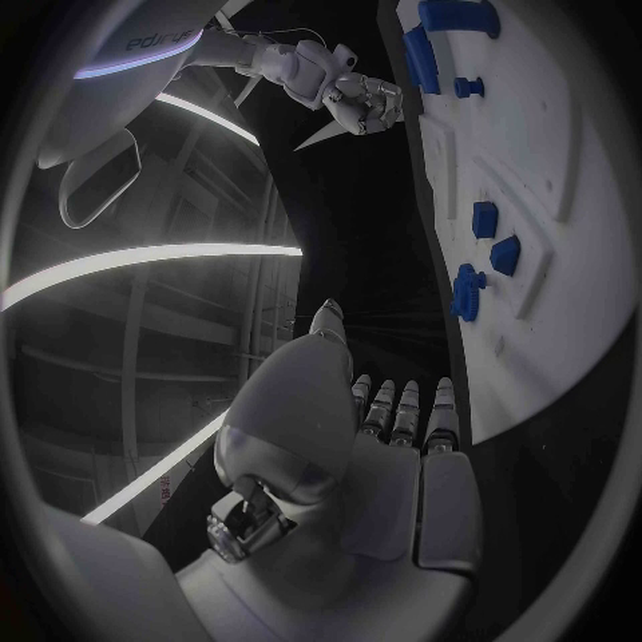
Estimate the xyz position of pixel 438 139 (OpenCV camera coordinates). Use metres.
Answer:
(0.130, -0.167, 0.142)

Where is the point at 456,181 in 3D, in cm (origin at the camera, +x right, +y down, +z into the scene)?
(14.8, -12.6, 14.6)

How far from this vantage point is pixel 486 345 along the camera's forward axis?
0.426ft

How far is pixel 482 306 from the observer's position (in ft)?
0.44

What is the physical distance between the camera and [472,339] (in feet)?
0.54

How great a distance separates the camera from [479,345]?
145 millimetres

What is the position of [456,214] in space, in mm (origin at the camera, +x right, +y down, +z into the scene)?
(160, -104, 169)

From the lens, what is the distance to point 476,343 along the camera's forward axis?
153mm

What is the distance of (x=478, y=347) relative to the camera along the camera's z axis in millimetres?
150

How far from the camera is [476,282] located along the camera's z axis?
0.11m

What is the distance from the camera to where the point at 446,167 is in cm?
14.4

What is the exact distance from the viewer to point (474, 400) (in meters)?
0.15
